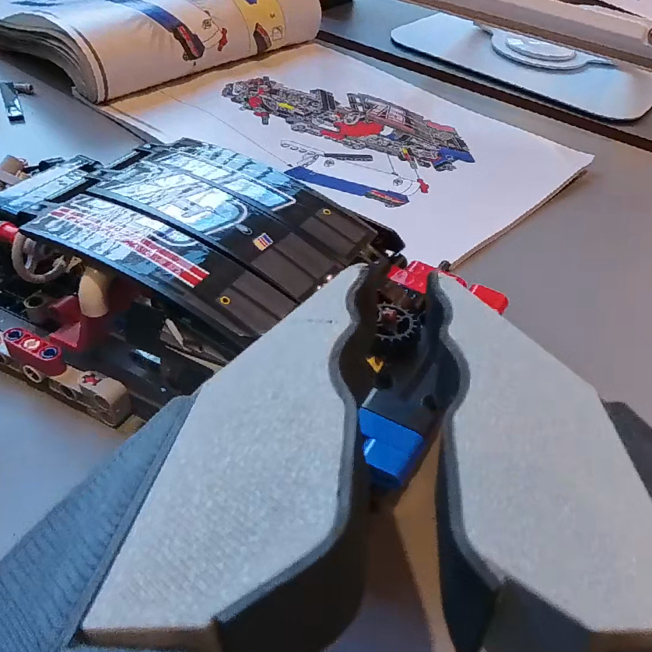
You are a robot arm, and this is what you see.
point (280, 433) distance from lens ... 90 millimetres
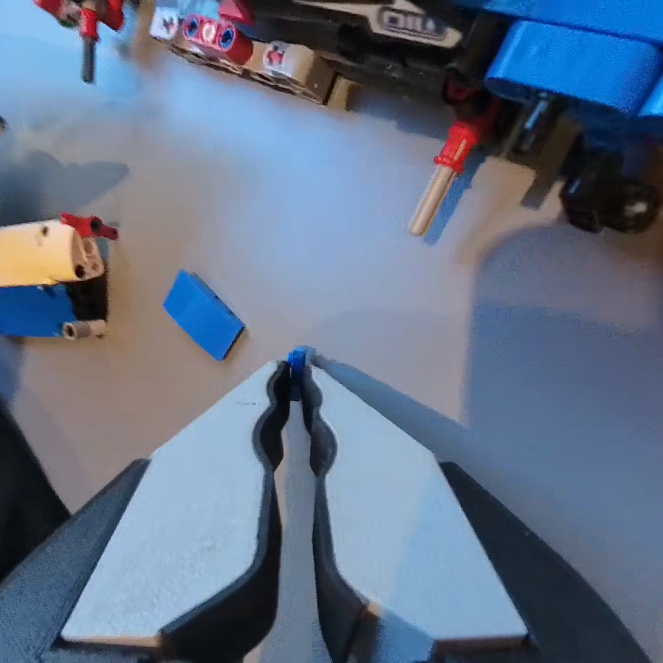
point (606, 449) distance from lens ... 113 millimetres
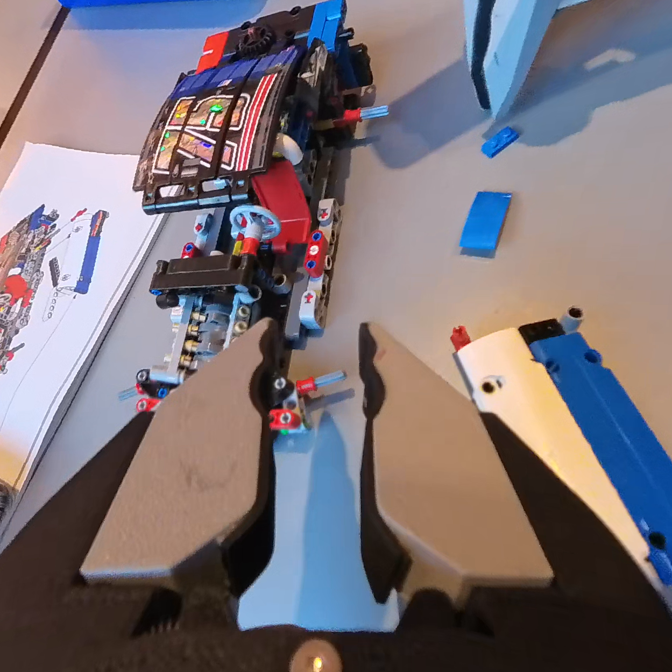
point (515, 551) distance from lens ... 65 millimetres
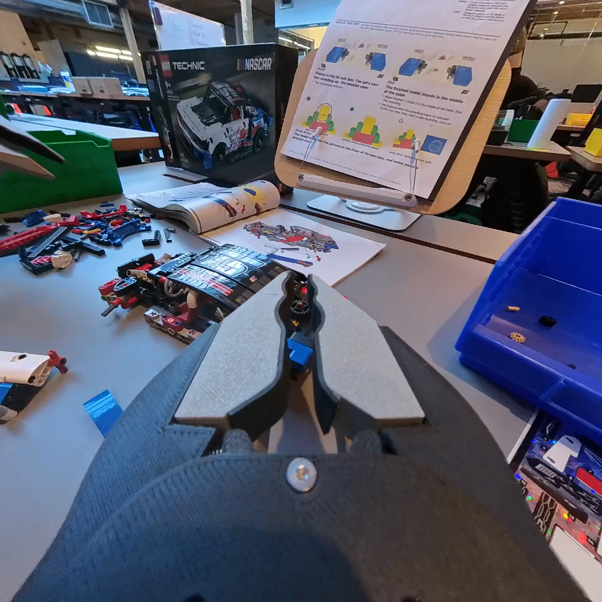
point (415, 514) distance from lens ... 45 millimetres
